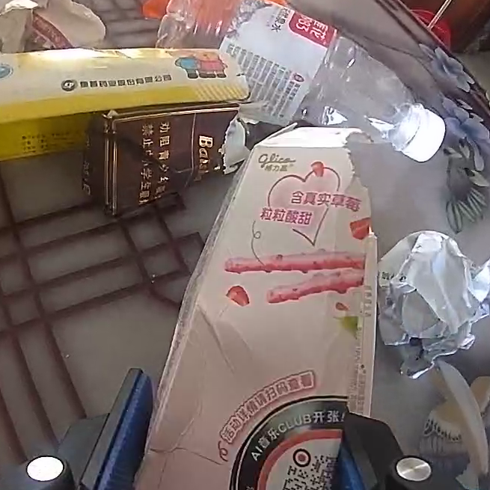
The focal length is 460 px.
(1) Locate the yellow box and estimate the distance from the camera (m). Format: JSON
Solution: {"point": [81, 88], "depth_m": 0.16}
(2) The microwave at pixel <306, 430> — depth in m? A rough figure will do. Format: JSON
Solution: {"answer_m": null}
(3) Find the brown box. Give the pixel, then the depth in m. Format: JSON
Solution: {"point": [148, 163], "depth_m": 0.19}
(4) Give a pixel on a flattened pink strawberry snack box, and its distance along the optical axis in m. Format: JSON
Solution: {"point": [275, 365], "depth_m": 0.09}
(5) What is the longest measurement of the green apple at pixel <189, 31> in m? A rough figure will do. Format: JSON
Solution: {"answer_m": null}
